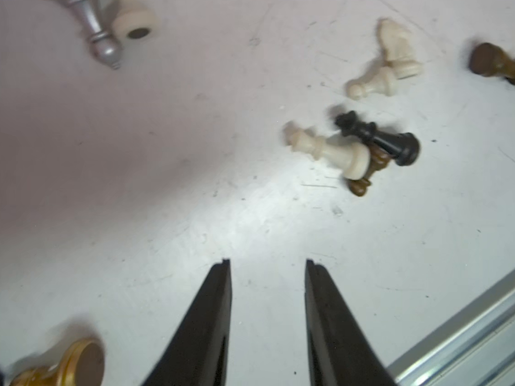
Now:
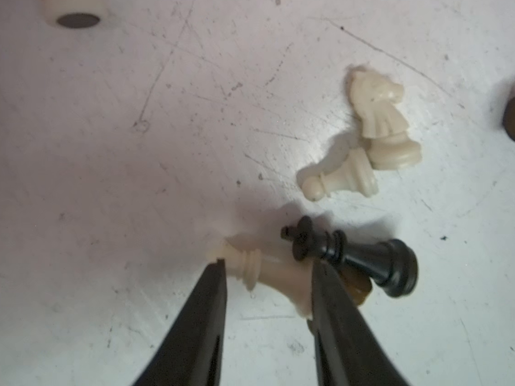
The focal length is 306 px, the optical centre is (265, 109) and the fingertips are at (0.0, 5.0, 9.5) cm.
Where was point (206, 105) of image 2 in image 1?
[293, 33]
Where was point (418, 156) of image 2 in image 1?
[421, 69]
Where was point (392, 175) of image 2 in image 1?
[402, 92]
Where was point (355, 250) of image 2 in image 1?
[381, 134]
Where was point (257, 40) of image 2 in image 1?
out of view
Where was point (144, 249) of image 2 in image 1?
[246, 125]
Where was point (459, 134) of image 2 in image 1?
[442, 69]
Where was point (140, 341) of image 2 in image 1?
[236, 194]
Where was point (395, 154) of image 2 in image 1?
[408, 65]
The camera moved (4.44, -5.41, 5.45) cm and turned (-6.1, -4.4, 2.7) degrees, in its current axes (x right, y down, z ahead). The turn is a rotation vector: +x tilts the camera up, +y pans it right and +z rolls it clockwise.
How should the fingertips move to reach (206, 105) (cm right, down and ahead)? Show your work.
Match in image 1: (293, 33)
Lens distortion: small
Without the rotation = (293, 33) rotated by (6.1, 4.4, -2.7) degrees = (314, -5)
Disparity in y = -5 - 105 = -110 px
Pixels from centre = -5 - 109 = -114 px
Depth = (focal length * move down - pixels from centre * move ahead) / disparity = (306 * (-5.41) - (-114) * 5.45) / (-110) = (-1655.46 - (-621.3)) / (-110) = -1034.16 / (-110) = 9.4 cm
Right of the camera = (x - centre x) * depth / focal length = (206 - 265) * 9.4 / 306 = -1.8 cm
Down from the camera = (y - centre y) * depth / focal length = (105 - 109) * 9.4 / 306 = -0.1 cm
From the fingertips = (right, down, depth) - fingertips = (-1.8, -0.1, 9.4) - (0.0, 5.0, 9.5) = (-1.8, -5.1, -0.1) cm
Between the fingers? no
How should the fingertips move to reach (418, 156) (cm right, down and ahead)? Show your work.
Match in image 1: (421, 69)
Lens distortion: small
Without the rotation = (421, 69) rotated by (6.1, 4.4, -2.7) degrees = (453, 24)
Disparity in y = 24 - 156 = -132 px
Pixels from centre = 24 - 109 = -85 px
Depth = (focal length * move down - pixels from centre * move ahead) / disparity = (306 * (-5.41) - (-85) * 5.45) / (-132) = (-1655.46 - (-463.25)) / (-132) = -1192.21 / (-132) = 9.0 cm
Right of the camera = (x - centre x) * depth / focal length = (418 - 265) * 9.0 / 306 = 4.5 cm
Down from the camera = (y - centre y) * depth / focal length = (156 - 109) * 9.0 / 306 = 1.4 cm
From the fingertips = (right, down, depth) - fingertips = (4.5, 1.4, 9.0) - (0.0, 5.0, 9.5) = (4.5, -3.6, -0.5) cm
Between the fingers? no
